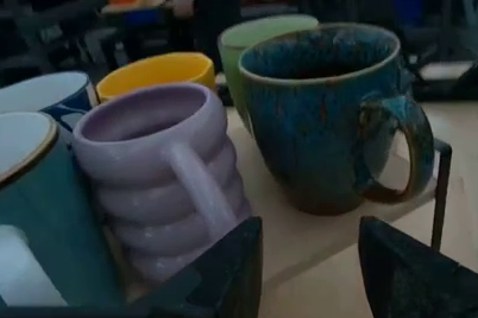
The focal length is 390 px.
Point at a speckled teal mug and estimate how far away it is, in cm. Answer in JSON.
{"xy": [322, 108], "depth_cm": 20.5}
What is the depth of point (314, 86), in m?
0.20
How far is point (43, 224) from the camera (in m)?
0.17
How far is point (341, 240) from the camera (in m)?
0.26
